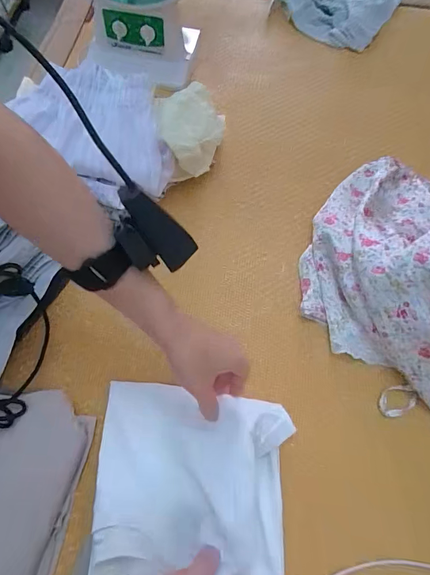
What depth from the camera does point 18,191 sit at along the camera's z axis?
9.02 inches

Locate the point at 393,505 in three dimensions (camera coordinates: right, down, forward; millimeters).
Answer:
(185, 226, 425)

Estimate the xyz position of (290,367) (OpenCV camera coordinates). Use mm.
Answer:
(90, 95, 471)

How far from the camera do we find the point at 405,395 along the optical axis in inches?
18.05

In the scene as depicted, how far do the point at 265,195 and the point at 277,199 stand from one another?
0.019 metres

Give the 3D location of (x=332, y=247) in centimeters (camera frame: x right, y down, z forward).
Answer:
(14.9, -5.4, 49.0)

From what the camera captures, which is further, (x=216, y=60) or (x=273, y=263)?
(x=216, y=60)

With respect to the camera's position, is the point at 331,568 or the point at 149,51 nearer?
the point at 331,568

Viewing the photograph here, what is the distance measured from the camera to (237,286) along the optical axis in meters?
0.504

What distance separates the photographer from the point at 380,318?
1.458 feet

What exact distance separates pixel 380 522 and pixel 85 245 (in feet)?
1.347

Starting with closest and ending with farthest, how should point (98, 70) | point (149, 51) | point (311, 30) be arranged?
point (98, 70) → point (149, 51) → point (311, 30)

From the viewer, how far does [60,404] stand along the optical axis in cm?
42.9

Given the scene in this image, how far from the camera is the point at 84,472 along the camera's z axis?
42.1 centimetres

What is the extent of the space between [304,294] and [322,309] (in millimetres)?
28

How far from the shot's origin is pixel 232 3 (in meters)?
0.697

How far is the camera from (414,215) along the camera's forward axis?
49.5cm

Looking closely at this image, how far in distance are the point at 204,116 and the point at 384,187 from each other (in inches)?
10.31

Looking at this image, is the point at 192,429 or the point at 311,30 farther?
the point at 311,30

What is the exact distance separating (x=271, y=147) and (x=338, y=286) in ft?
0.814

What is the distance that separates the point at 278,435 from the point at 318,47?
2.129 feet

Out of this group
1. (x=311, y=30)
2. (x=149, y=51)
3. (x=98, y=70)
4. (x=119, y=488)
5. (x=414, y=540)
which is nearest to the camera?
(x=119, y=488)

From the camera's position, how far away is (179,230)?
0.917 ft
